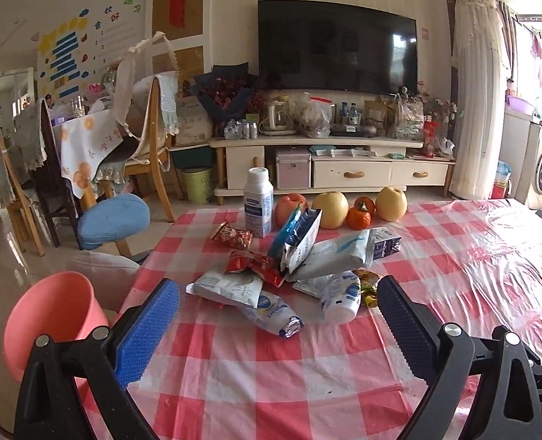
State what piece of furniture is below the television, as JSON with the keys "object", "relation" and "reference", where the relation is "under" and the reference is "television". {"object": "cabinet", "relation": "under", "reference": "television"}
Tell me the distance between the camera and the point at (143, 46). The range from the camera to the point at (143, 46) is 88.9 cm.
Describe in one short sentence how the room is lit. The room is brightly lit, with daylight coming in from the right.
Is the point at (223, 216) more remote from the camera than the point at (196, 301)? yes
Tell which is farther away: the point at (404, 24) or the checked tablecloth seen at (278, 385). As for the point at (404, 24) and the checked tablecloth seen at (278, 385), the farther away is the point at (404, 24).
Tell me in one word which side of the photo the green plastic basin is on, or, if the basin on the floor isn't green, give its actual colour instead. Pink
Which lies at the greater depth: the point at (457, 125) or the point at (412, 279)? Comparing the point at (457, 125) with the point at (412, 279), the object at greater depth is the point at (457, 125).
